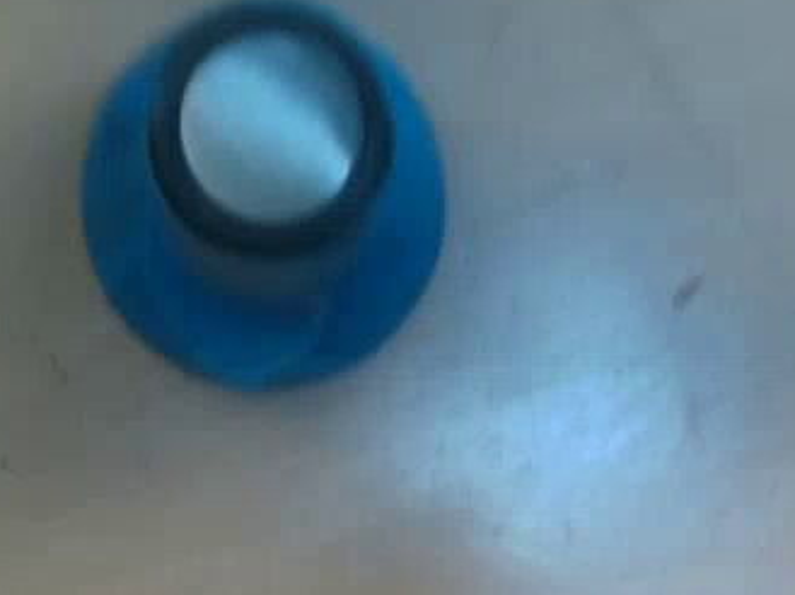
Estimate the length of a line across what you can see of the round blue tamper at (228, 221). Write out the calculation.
True size ≈ 5.0 cm
Edges: (113, 299), (414, 97)
Apparent size = √((414 − 113)² + (299 − 97)²) = 362 px
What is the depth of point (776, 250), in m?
0.22
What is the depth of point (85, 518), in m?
0.22
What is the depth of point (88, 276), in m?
0.21
